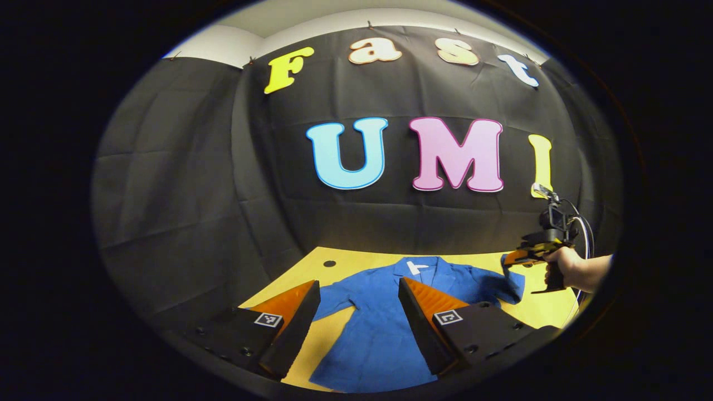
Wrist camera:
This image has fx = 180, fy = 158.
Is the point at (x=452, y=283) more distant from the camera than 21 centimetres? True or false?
true

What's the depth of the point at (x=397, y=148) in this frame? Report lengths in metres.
0.610 metres.

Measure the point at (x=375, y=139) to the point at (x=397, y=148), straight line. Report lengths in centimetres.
Looks like 9.0 centimetres.

